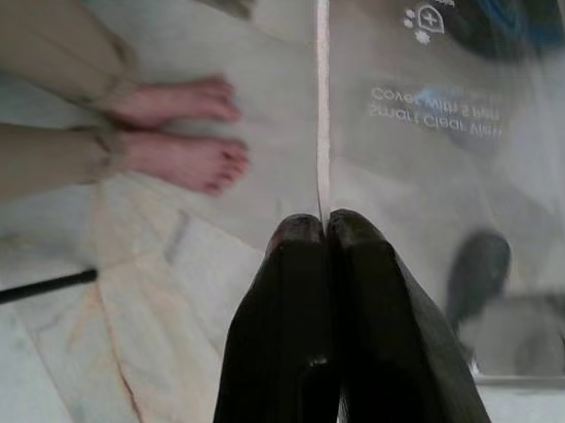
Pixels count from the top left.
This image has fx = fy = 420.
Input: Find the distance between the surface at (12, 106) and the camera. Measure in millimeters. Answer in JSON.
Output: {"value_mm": 819}
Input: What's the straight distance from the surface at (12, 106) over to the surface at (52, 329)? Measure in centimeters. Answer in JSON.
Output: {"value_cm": 44.0}
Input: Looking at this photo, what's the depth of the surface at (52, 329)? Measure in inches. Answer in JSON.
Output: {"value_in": 30.9}
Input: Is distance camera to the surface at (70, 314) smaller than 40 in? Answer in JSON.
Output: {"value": true}
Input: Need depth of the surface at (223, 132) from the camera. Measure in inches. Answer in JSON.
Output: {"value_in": 27.4}
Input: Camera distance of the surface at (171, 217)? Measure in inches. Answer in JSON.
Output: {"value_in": 28.3}
